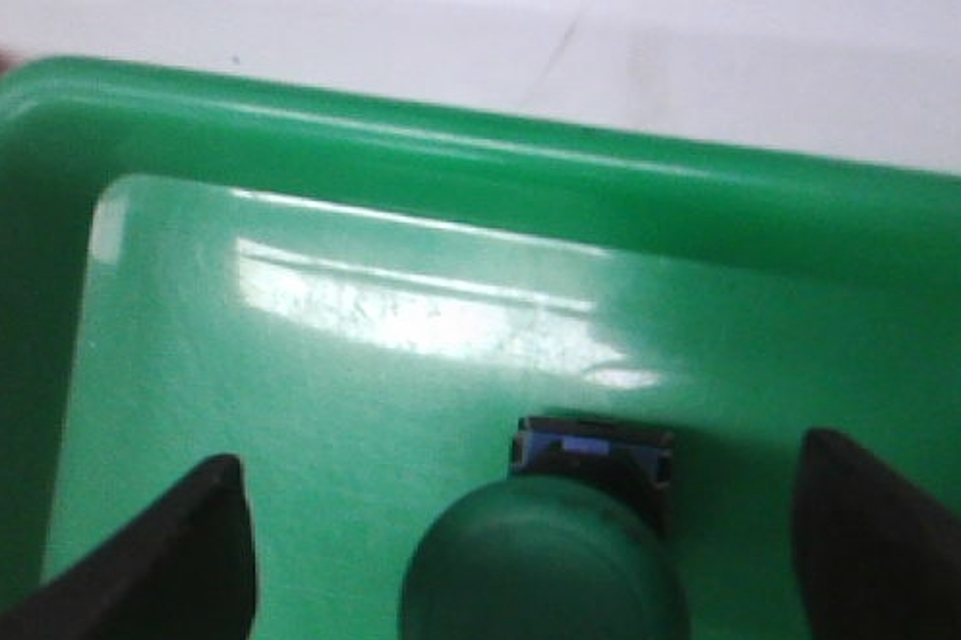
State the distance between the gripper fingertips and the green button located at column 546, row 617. It's 1.5 centimeters.
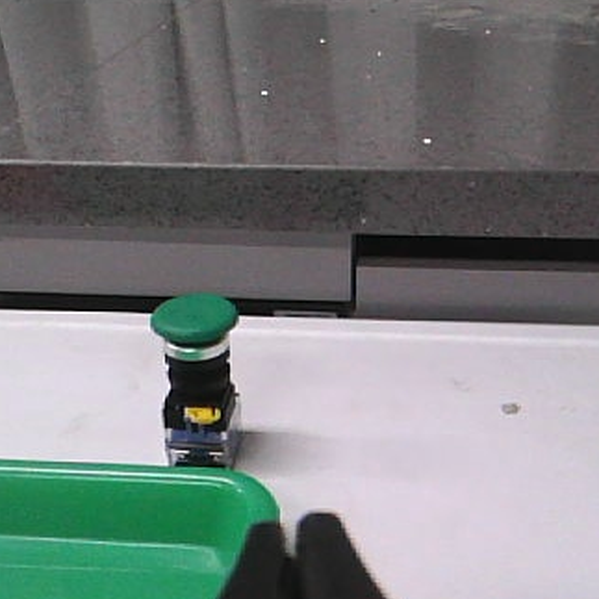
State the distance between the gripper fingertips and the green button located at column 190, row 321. It's 28.0 centimeters.
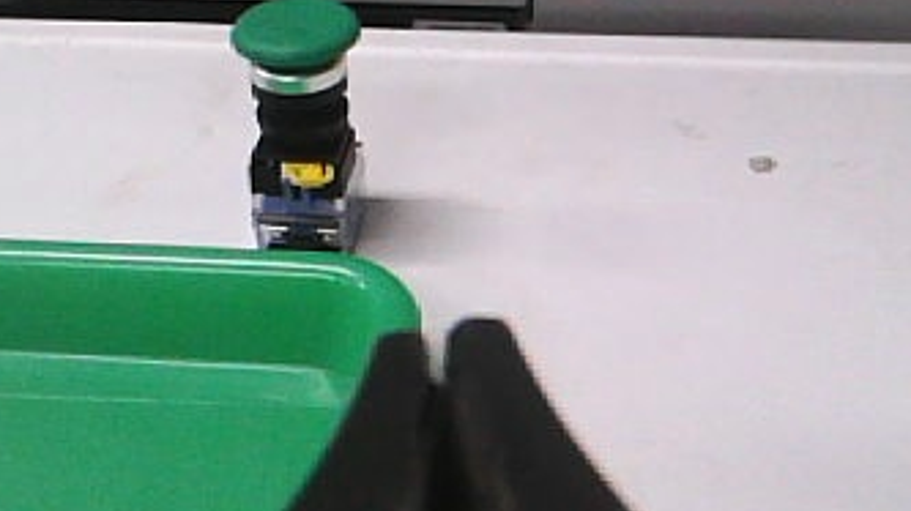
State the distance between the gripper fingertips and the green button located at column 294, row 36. It's 27.9 centimeters.
